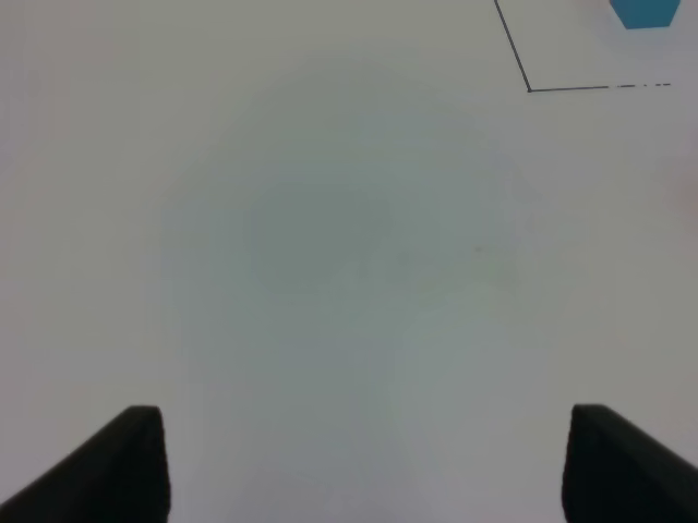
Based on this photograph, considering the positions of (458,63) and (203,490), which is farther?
(458,63)

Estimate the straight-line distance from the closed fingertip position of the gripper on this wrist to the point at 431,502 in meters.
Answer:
0.23

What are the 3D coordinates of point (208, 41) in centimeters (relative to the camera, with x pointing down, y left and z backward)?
(-18.1, 11.8, -54.0)

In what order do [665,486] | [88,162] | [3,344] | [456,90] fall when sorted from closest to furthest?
[665,486]
[3,344]
[88,162]
[456,90]

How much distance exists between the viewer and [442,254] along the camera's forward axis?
0.43 m

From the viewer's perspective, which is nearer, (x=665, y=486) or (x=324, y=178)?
(x=665, y=486)

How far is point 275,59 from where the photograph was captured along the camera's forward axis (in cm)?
53.2

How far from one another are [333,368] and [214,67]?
0.28 meters

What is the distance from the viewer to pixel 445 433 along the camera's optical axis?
0.36 meters

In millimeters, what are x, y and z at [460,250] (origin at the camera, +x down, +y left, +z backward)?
(-10, -69, -433)

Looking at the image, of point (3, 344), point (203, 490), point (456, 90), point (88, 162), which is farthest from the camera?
point (456, 90)

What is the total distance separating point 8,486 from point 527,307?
0.30 m

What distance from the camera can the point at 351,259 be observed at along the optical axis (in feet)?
1.39

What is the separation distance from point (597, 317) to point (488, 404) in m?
0.09

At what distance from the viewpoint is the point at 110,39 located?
534 mm

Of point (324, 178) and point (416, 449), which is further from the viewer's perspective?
point (324, 178)

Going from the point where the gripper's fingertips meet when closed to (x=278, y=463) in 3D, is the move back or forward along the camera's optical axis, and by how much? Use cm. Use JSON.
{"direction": "forward", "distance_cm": 22.2}

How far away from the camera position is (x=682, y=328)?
40.7 centimetres

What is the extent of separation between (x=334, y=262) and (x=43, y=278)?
0.578 ft

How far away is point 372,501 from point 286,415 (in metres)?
0.06

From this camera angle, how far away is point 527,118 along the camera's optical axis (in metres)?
0.51

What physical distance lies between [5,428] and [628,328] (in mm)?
355

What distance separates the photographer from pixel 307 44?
545mm

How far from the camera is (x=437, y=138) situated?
492 mm

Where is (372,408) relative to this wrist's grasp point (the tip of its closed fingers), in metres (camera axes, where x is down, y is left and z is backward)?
(0.049, -0.006, -0.242)

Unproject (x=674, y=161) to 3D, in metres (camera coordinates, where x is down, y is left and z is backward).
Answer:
(-0.076, -0.234, -0.490)

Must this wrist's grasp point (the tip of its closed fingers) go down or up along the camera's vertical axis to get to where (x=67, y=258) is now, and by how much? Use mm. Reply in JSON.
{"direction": "up", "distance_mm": 34}
